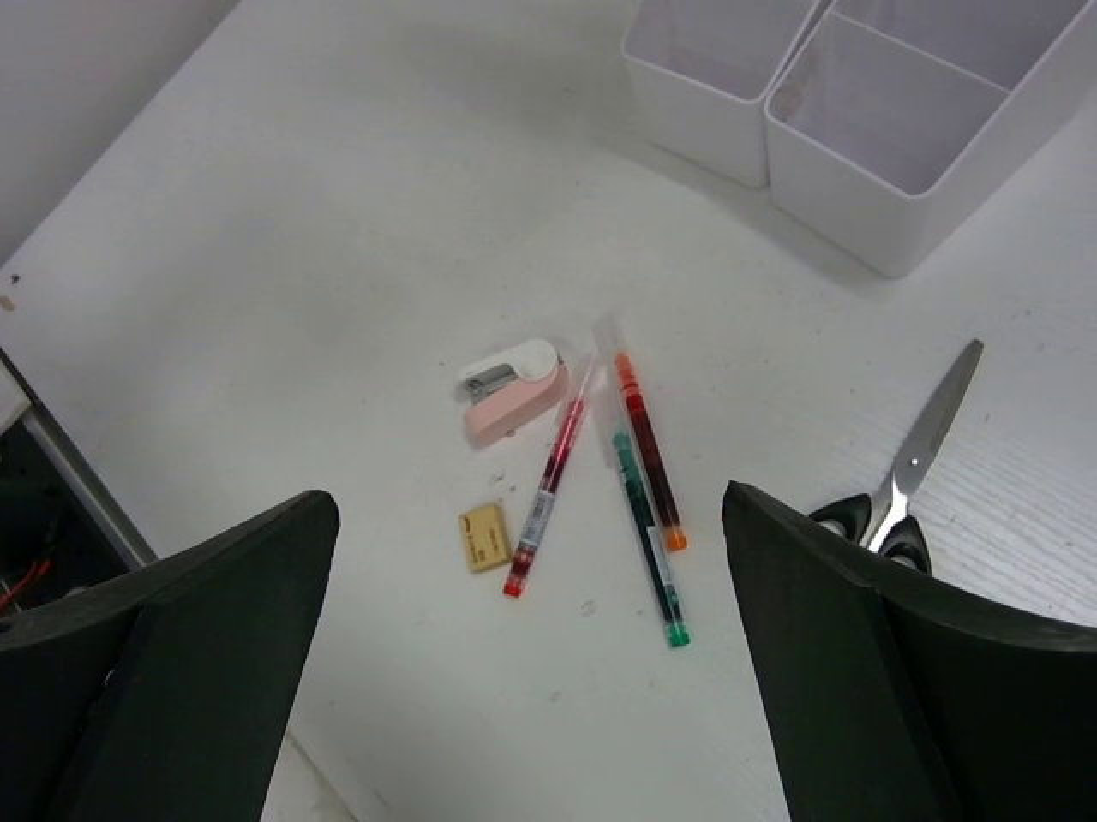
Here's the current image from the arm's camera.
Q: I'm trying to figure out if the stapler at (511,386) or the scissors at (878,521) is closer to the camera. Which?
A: the scissors
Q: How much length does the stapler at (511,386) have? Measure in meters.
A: 0.062 m
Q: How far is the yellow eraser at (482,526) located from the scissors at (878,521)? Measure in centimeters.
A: 19.7 cm
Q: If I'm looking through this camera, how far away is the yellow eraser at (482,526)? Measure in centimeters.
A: 36.6 cm
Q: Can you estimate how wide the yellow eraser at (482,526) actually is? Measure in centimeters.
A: 2.4 cm
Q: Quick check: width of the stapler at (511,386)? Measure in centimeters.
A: 4.1 cm
